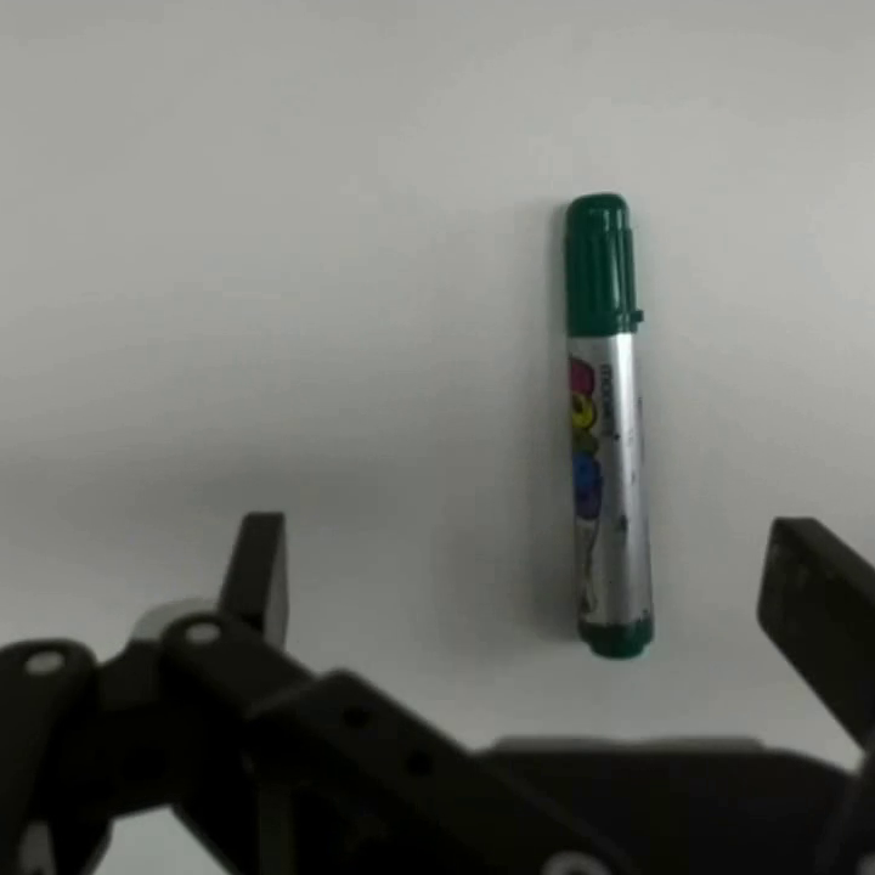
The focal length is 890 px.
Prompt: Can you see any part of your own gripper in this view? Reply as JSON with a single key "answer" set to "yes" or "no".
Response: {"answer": "yes"}

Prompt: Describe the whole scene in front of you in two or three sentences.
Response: A single marker with a green cap, a green end and a silver barrel with a colorful printed design lies on a plain, pale surface. The dark jaws of my gripper are spread apart at the bottom of the view. Nothing else is lying on the surface.

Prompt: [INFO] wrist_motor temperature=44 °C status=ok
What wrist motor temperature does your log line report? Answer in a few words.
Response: 44 °C

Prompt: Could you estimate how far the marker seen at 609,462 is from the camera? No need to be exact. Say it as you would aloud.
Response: Twenty-two centimetres.

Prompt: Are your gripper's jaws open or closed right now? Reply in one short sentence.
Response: My gripper is open.

